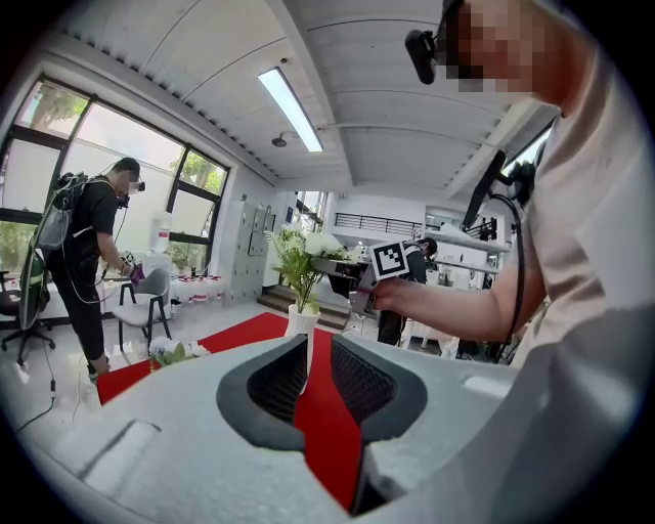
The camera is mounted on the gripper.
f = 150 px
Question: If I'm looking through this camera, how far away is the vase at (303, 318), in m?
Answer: 0.32

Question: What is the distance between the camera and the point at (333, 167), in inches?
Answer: 111

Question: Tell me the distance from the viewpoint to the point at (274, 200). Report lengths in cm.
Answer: 377

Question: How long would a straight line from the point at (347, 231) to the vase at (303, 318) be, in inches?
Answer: 217

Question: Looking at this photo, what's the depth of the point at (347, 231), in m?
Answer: 5.65

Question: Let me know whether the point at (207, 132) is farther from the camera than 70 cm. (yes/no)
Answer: yes

